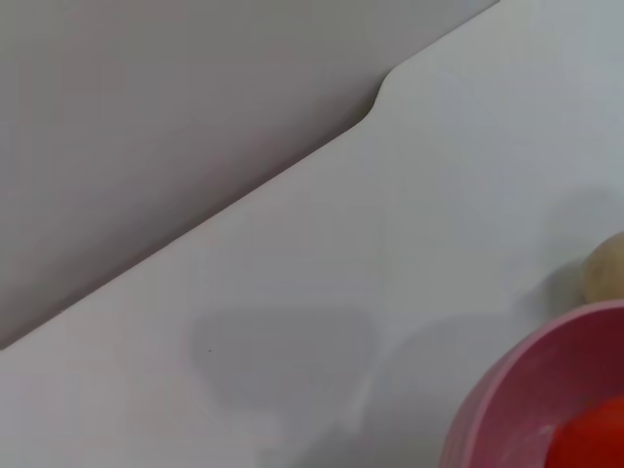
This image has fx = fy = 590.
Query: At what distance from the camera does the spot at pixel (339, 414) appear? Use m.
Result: The depth is 0.323 m.
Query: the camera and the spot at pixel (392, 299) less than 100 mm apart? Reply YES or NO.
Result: NO
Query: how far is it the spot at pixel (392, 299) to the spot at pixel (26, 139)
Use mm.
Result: Somewhere around 216 mm.
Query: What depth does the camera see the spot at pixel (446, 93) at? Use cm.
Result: 44.9 cm.
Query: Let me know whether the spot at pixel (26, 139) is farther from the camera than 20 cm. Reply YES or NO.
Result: YES
